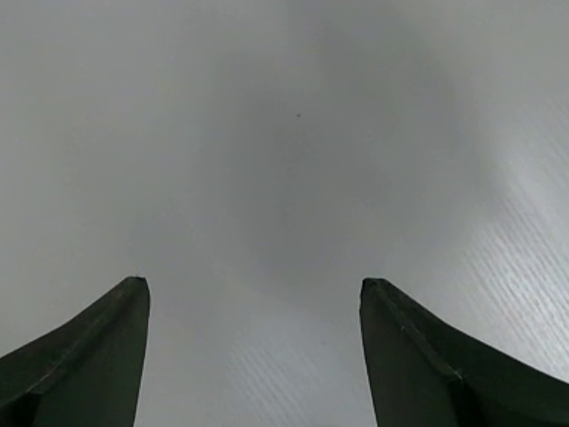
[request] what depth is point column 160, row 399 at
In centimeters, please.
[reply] around 36.4 cm
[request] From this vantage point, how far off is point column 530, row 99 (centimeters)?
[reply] around 29.5 cm
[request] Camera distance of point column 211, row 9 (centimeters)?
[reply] around 33.2 cm
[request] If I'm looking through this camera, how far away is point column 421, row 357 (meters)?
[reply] around 0.096 m
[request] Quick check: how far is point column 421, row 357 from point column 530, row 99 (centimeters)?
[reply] around 23.7 cm
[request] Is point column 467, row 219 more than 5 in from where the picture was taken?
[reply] yes
